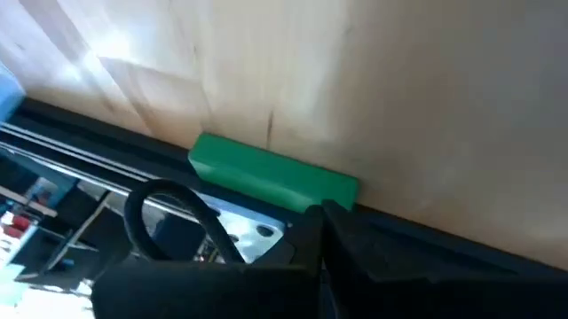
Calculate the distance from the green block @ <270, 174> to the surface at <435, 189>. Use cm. Around 6.8 centimetres, point to point.
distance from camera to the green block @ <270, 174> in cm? Estimated at 13.0 centimetres.
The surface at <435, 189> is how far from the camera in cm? It's roughly 11.1 centimetres from the lens.
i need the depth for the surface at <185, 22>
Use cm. The surface at <185, 22> sits about 8.5 centimetres away.
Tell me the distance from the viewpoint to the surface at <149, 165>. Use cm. Depth: 16.1 centimetres.
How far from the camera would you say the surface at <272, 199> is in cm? The depth is 14.1 centimetres.
